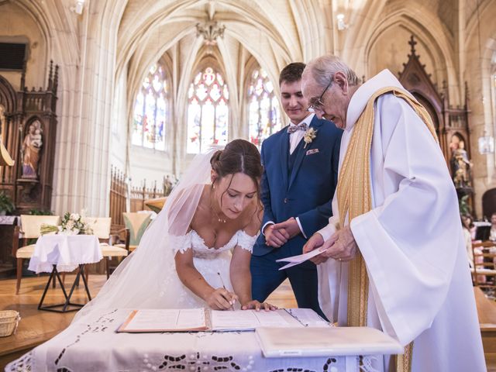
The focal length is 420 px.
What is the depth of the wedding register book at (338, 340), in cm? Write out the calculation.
Opposite edges: (259, 344), (397, 341)
Real size ≈ 31.4 cm
Apparent size = √((397 - 259)² + (344 - 341)²) = 138 px
Distance = focal length × real size / apparent size = 420 × 31.4 / 138 = 95.6 cm
